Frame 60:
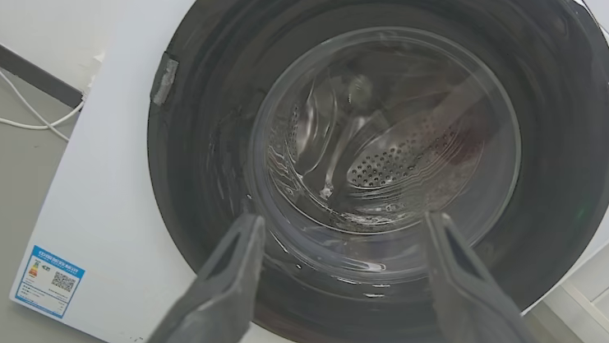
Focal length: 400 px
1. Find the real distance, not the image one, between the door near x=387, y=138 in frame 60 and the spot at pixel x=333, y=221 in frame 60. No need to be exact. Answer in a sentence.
The distance separating the door near x=387, y=138 in frame 60 and the spot at pixel x=333, y=221 in frame 60 is roughly 14 cm.
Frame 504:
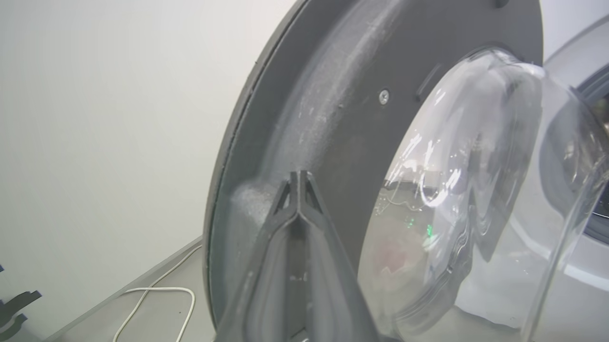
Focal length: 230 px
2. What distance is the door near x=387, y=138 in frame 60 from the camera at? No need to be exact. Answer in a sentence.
The depth of the door near x=387, y=138 in frame 60 is 50 cm.
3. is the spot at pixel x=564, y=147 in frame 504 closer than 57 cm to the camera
yes
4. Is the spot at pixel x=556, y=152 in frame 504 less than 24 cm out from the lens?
no
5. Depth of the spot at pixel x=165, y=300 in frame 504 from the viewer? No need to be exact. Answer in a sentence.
From the lens, the spot at pixel x=165, y=300 in frame 504 is about 74 cm away.
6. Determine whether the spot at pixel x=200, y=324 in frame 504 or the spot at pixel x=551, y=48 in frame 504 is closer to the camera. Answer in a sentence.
When the spot at pixel x=200, y=324 in frame 504 and the spot at pixel x=551, y=48 in frame 504 are compared by distance to the camera, the closer is the spot at pixel x=551, y=48 in frame 504.
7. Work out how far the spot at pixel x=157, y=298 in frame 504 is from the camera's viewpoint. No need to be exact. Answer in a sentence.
The scene depth at the spot at pixel x=157, y=298 in frame 504 is 74 cm.
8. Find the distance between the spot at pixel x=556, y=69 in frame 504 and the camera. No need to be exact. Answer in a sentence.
The distance from the camera to the spot at pixel x=556, y=69 in frame 504 is 34 cm.
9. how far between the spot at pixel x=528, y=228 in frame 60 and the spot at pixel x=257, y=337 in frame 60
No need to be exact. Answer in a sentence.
Measured point to point, the spot at pixel x=528, y=228 in frame 60 and the spot at pixel x=257, y=337 in frame 60 are 40 cm apart.
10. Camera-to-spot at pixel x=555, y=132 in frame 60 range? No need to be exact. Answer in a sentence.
Looking through the camera, the spot at pixel x=555, y=132 in frame 60 is about 40 cm away.
